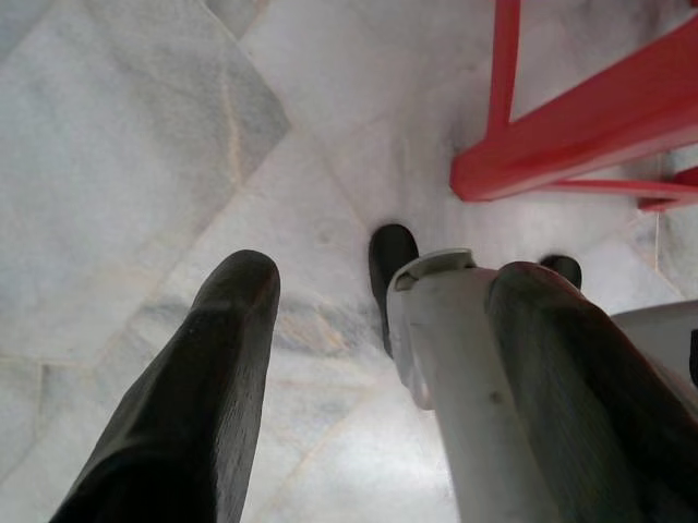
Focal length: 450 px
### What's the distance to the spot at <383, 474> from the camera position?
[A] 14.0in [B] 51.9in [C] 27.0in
C

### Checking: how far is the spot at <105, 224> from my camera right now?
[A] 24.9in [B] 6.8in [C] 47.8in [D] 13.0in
A

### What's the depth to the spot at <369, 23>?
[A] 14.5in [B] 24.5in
B

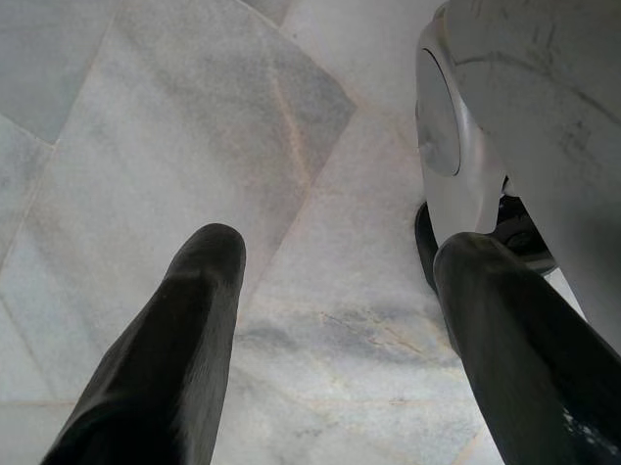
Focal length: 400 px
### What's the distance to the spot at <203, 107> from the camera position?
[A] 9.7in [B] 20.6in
B

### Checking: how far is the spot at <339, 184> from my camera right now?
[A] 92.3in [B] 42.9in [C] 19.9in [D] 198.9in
C

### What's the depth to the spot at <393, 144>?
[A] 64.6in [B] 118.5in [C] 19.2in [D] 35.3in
C

